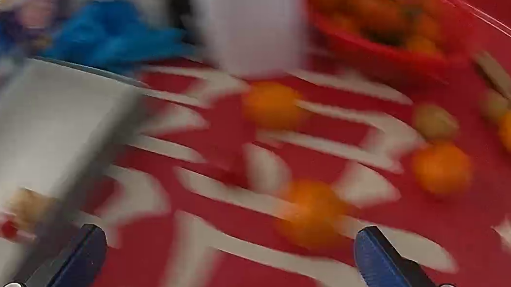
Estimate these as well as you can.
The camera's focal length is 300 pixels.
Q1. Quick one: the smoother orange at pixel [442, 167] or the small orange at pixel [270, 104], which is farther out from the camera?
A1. The more distant is the small orange.

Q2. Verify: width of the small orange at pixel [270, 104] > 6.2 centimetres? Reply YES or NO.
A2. NO

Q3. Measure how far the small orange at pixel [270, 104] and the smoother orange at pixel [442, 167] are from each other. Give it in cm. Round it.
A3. approx 12 centimetres

